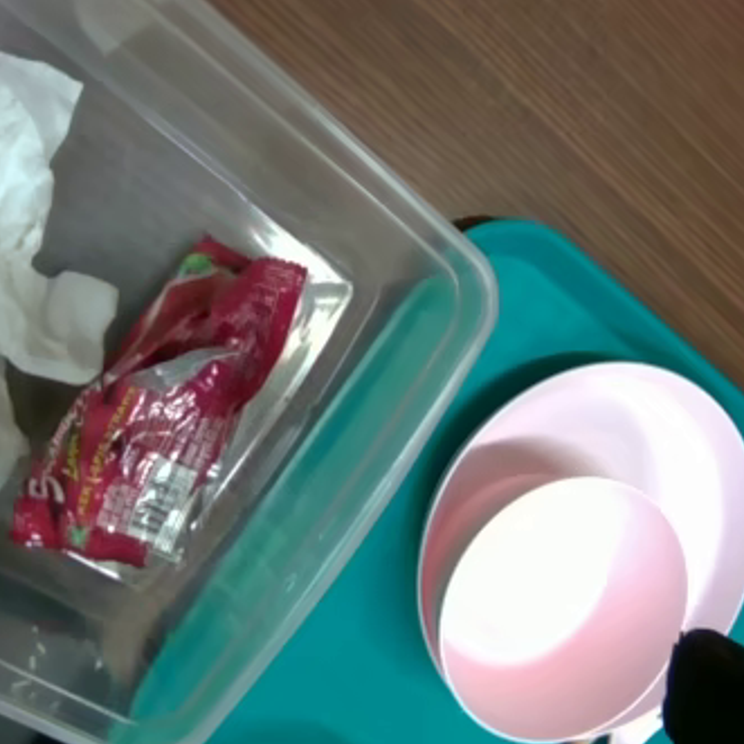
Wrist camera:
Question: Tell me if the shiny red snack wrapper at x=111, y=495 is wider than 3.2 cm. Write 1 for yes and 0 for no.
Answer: 1

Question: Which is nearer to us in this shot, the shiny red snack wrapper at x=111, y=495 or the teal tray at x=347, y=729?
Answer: The shiny red snack wrapper.

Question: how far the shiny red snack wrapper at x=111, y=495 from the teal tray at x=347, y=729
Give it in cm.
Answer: ~17.5 cm.

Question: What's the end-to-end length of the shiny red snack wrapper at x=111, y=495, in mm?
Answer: ~126 mm.

